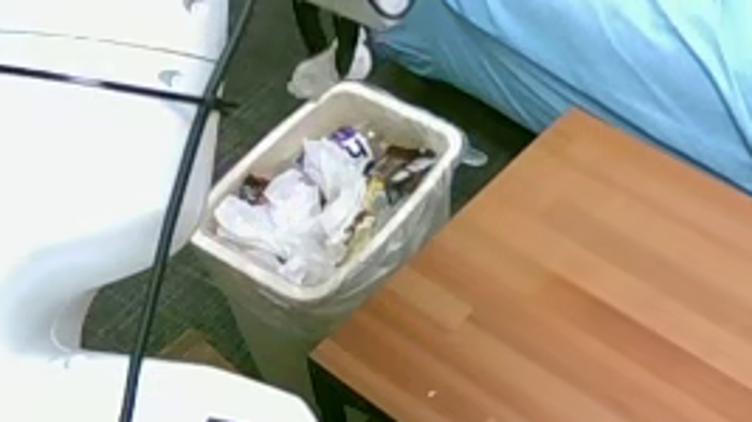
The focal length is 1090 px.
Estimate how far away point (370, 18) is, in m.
1.114
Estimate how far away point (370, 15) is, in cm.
111.1
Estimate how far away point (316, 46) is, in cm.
121.0
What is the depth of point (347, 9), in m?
1.127
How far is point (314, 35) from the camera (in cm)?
120.1
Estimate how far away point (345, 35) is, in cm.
116.9
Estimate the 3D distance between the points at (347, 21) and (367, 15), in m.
0.047
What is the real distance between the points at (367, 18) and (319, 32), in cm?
10.6
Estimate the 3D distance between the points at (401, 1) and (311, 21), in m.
0.130
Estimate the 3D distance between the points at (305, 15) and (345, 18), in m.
0.061
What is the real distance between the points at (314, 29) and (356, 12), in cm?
9.1
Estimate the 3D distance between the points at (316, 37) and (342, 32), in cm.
4.7
